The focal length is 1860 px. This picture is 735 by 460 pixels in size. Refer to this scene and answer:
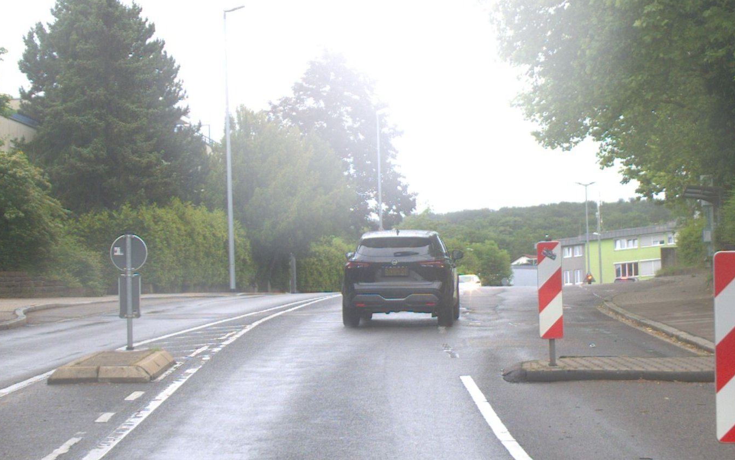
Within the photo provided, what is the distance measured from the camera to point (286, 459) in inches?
490

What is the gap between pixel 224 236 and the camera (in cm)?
7185

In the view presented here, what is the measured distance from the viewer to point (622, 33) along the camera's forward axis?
128ft

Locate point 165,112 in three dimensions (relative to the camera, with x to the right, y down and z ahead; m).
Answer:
(-7.14, -4.12, 65.77)

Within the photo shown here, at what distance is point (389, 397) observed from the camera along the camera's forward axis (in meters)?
17.1

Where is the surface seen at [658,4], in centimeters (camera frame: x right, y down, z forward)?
(644, -495, 4145)

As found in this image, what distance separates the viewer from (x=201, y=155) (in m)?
77.5

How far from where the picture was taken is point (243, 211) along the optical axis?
79.8 meters

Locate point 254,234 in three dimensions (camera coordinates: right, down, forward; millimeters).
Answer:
(-4770, 170, 78577)

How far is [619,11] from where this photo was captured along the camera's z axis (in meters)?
44.0

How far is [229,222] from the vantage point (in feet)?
243

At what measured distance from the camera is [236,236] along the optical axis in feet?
243
